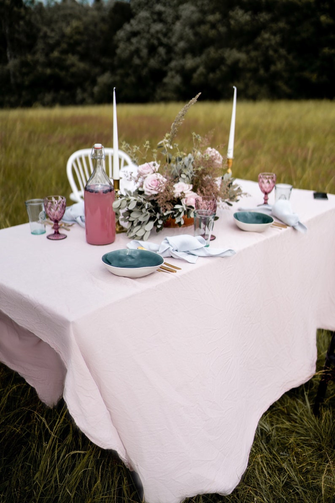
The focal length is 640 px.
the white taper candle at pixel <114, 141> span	1.0 feet
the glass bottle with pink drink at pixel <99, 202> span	1.0 feet
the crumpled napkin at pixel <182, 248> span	1.1 feet
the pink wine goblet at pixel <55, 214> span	0.5 feet
